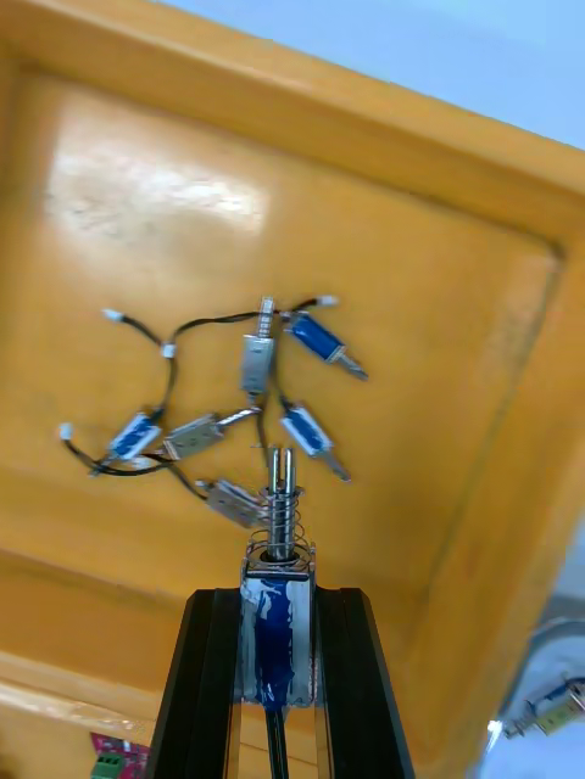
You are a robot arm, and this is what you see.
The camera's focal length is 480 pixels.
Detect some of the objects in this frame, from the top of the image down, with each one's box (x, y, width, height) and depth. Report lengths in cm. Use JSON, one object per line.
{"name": "orange plastic tray", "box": [0, 0, 585, 779], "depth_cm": 25.1}
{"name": "red circuit board", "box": [91, 733, 59, 46], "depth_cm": 30.3}

